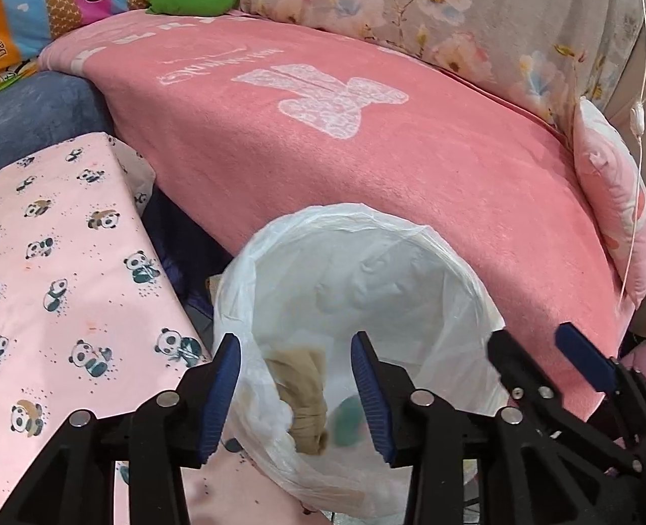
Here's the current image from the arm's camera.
Input: depth from camera for the white plastic bag near [344, 284]
[cm]
Output: Close to 35.7 cm.
Input: Need depth of the pink panda cloth near [41, 284] from the camera. [cm]
Output: I'd say 18.8 cm.
Input: Looking at this photo, what's the depth of point [534, 347] (cm)?
Output: Estimated at 30.1 cm.
Input: Depth estimate for point [89, 235], please. [cm]
Output: Estimated at 23.2 cm.
Input: In this picture, how far from the camera is point [414, 415] (cm)?
Output: 7.5 cm from the camera.
Input: Which is nearest the camera out of point [271, 240] and point [362, 122]?
Output: Point [271, 240] is closest.
Input: need distance the white plastic bag near [344, 284] to the pink panda cloth near [41, 284]
[cm]
Output: roughly 31.8 cm
Input: How far into the scene is point [61, 148], counting from the camera (cm)?
Output: It's about 30.0 cm away.
